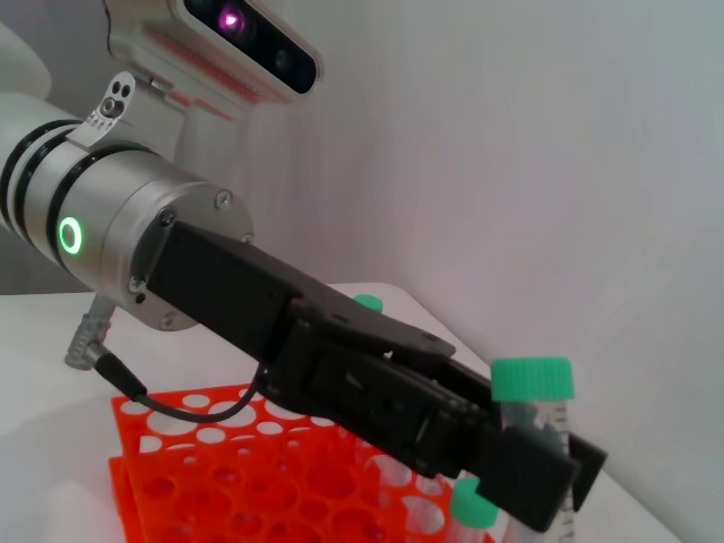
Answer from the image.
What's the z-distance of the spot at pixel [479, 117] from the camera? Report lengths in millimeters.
679 mm
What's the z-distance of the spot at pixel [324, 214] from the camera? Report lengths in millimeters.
962 mm
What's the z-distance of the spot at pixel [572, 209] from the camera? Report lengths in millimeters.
582 mm
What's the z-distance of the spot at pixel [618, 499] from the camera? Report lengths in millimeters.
529 mm
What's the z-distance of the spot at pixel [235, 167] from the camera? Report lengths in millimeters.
1237 mm
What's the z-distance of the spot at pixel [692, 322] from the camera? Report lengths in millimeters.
493 mm
